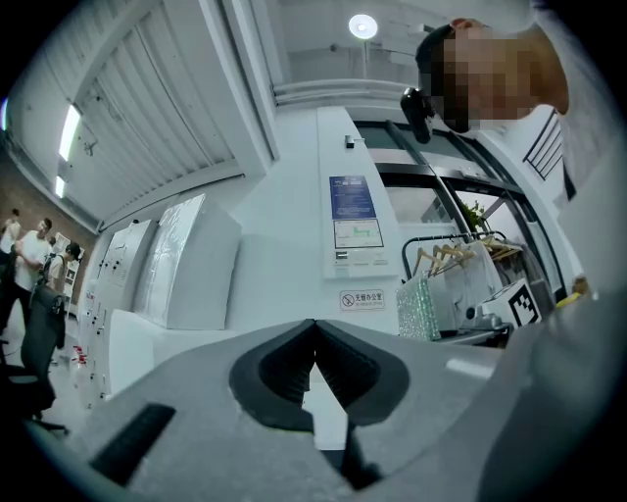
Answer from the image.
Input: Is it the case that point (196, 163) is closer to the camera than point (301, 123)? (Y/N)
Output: Y
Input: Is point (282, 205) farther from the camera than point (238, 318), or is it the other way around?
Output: Point (282, 205)
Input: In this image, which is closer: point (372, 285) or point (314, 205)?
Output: Point (372, 285)
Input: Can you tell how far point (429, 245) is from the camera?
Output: Around 87.8 cm
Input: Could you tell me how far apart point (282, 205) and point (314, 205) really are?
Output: Around 25.7 cm
